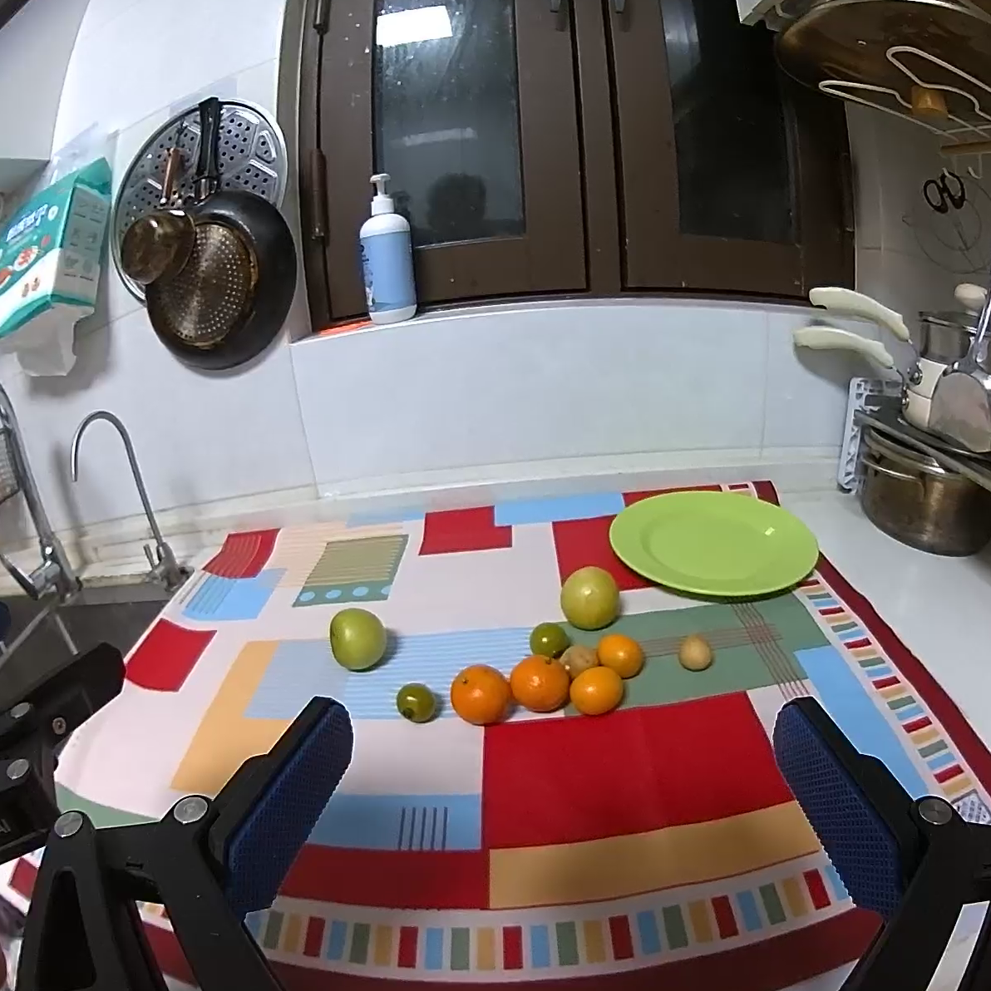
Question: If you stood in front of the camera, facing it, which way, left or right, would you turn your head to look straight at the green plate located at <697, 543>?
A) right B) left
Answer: B

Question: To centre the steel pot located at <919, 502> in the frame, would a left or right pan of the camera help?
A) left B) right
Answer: B

